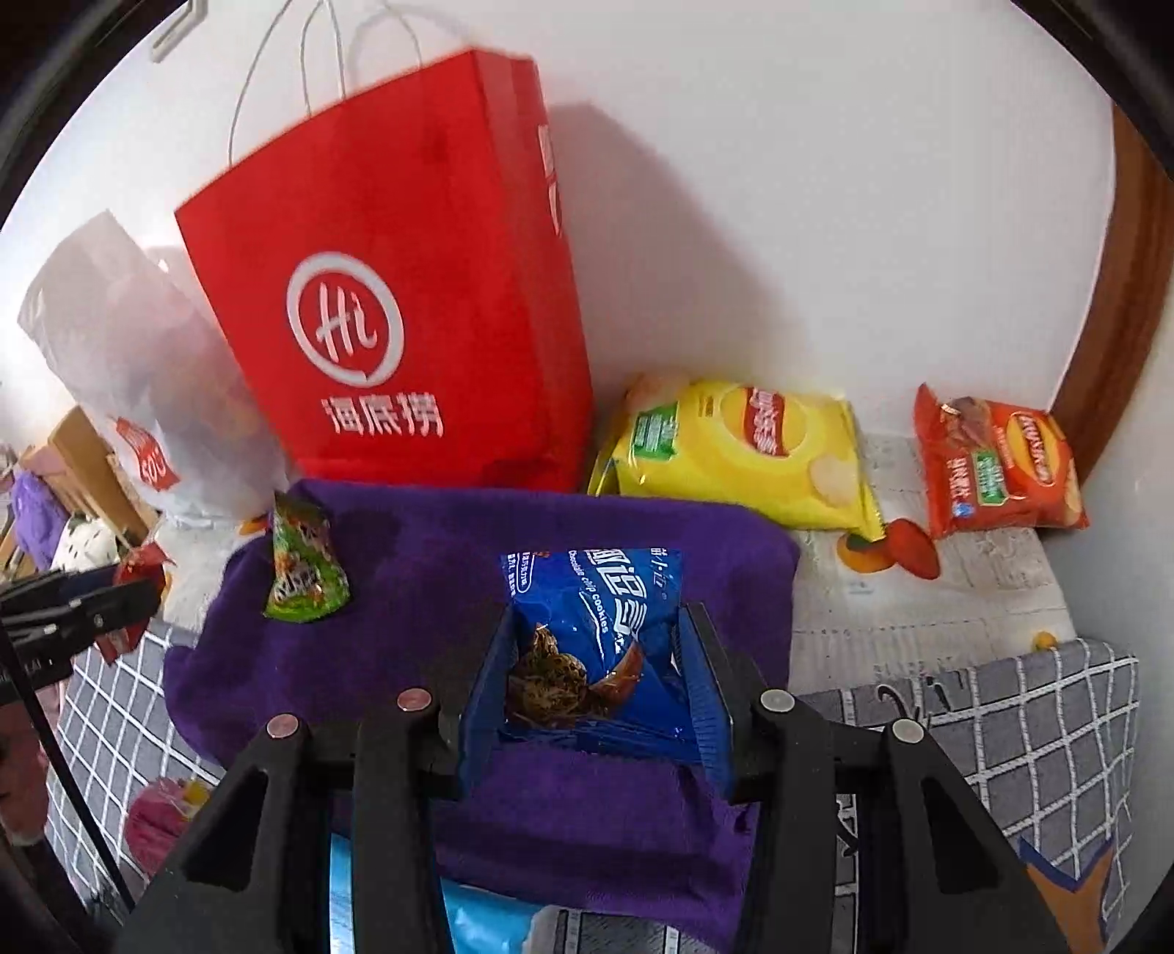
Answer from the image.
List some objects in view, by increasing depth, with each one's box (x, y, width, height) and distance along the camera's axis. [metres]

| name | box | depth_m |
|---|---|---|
| purple cloth | [164, 481, 634, 468] | 0.162 |
| red paper bag | [176, 50, 416, 441] | 0.182 |
| green snack packet | [264, 492, 86, 130] | 0.245 |
| yellow chip bag | [588, 377, 295, 163] | 0.264 |

